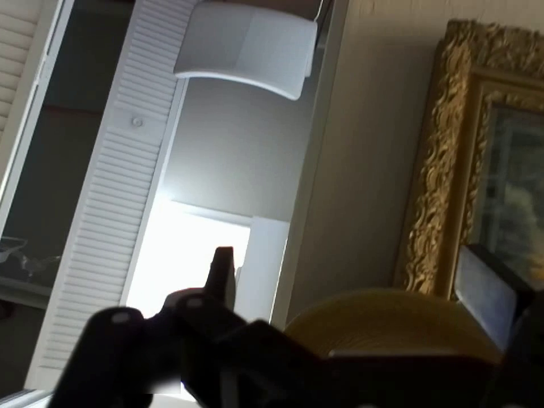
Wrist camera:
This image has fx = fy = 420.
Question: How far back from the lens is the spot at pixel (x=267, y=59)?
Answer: 6.6 feet

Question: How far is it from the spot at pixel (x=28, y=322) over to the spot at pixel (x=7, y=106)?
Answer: 4.9 feet

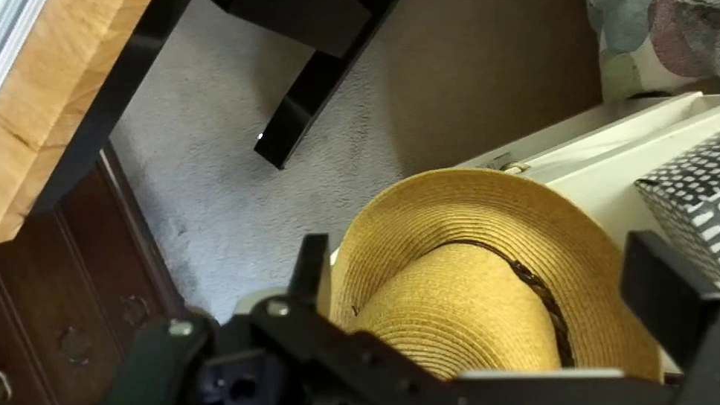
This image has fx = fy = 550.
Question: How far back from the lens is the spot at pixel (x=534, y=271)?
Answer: 1.4 feet

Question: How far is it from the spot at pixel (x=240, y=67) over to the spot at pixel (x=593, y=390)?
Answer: 4.0 feet

